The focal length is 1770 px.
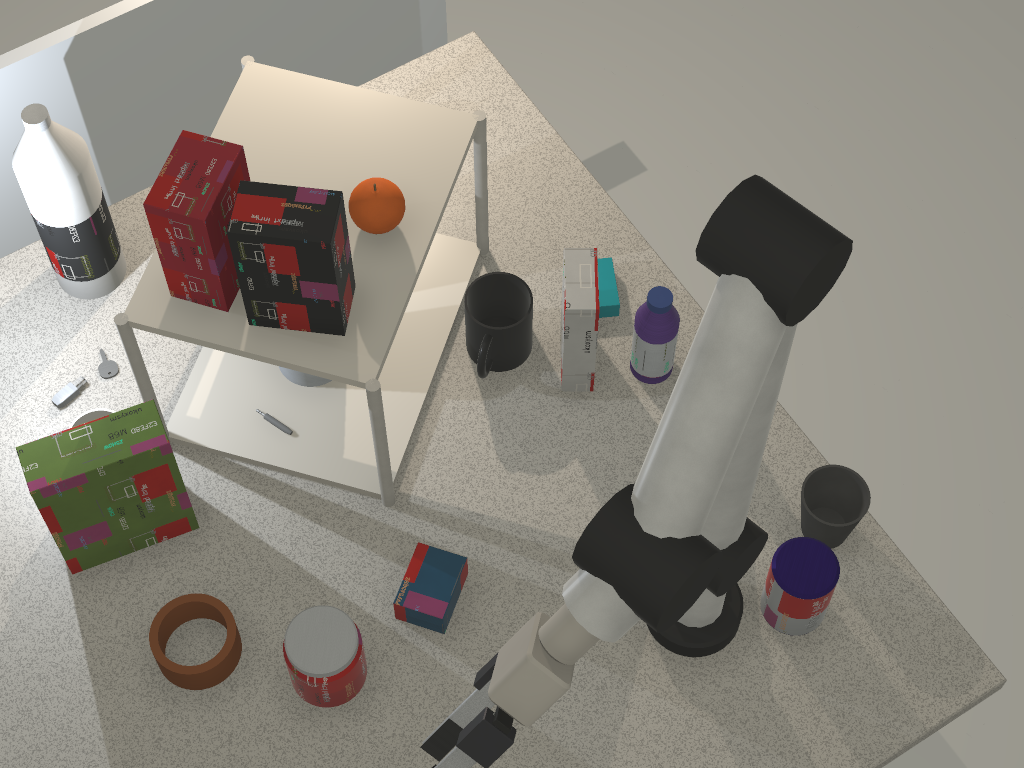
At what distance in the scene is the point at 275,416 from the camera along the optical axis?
6.959 feet

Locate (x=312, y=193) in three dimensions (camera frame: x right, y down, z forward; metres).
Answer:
(-0.198, -0.189, 1.758)

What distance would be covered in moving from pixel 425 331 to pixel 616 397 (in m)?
0.250

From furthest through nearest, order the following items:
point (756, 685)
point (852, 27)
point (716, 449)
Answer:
point (852, 27) > point (756, 685) > point (716, 449)

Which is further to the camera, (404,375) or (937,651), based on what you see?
(404,375)

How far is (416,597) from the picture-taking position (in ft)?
6.454

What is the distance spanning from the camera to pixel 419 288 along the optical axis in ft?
7.264

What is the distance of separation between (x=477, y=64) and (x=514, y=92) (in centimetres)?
7.0

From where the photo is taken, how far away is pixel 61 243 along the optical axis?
211.6 centimetres

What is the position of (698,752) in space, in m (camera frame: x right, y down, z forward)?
(0.203, 0.401, 1.923)

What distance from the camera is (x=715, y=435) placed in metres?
1.385

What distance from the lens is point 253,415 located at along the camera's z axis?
2122mm

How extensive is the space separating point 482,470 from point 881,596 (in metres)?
0.484

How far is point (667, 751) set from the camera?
6.310 feet

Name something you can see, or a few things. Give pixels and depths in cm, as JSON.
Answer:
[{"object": "mug", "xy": [498, 309], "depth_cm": 219.1}]

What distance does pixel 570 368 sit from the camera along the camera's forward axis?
6.904ft

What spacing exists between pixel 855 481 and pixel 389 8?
96.0 centimetres

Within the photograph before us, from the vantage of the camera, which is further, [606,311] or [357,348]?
[606,311]
